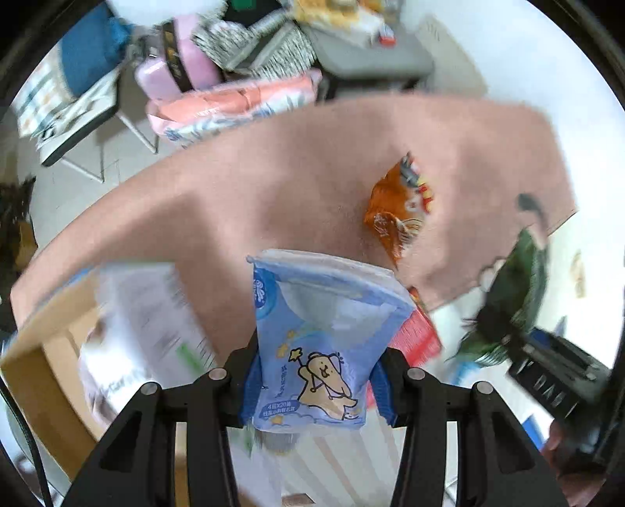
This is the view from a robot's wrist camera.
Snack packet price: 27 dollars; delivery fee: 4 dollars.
Input: Tell me the distance from the viewpoint to the cartoon dog located at (324, 385). [millimetres]
Output: 87 mm.
Input: Say which is more distant from the camera: the spot located at (274, 187) or the spot at (384, 401).
Output: The spot located at (274, 187) sits farther back.
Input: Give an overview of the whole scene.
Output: A gripper with black jaws holds a blue and white package above a pinkish-tan surface, with other colourful packets nearby and an open box at the lower left. Another black gripper at the right is by a dark green packet. Seats piled with bags and fabric stand in the background on a tiled floor.
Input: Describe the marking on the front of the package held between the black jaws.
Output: It shows a cream-coloured cartoon animal outlined in dark lines on a light blue background.
Input: How do the orange snack bag located at (402, 207) and the spot at (307, 301) compare, which is closer to the camera?
Output: The spot at (307, 301).
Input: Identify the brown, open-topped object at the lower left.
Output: It is an open cardboard box.
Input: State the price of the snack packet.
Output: 27 dollars
